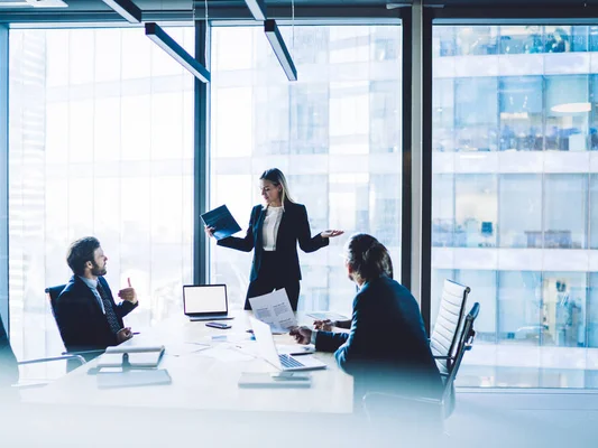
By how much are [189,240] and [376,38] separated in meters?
2.17

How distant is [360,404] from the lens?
1838 millimetres

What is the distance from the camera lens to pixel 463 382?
405cm

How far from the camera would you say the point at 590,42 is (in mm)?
3953

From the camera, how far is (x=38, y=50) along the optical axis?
4308 millimetres

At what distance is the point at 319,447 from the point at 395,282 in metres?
0.76

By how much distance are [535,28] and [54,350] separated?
463cm

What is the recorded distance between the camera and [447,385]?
7.06 feet

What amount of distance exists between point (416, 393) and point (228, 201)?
2.57m

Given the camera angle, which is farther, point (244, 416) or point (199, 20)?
point (199, 20)

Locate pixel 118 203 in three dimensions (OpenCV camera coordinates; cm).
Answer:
(-147, -17, 431)

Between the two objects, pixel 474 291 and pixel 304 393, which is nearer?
pixel 304 393

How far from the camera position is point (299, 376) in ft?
6.19

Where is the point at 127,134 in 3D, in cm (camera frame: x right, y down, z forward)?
(-138, -72, 425)

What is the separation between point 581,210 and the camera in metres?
4.02

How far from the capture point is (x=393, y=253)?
13.5 feet

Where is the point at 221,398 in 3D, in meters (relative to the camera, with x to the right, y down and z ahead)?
(-0.25, 0.56, 1.69)

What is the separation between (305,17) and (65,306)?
2653mm

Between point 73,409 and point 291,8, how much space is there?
326 centimetres

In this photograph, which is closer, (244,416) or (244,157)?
(244,416)

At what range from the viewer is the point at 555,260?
404cm
